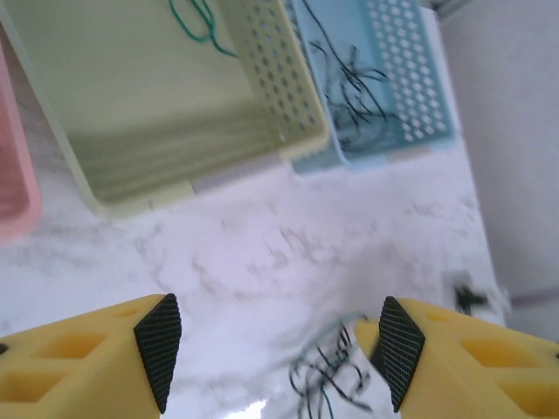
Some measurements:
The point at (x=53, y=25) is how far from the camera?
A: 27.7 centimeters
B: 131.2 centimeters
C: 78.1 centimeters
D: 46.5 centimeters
A
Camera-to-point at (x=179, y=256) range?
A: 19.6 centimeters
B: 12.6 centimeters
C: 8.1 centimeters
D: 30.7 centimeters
D
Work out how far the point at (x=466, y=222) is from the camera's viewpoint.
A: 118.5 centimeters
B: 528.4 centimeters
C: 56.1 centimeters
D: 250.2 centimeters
C
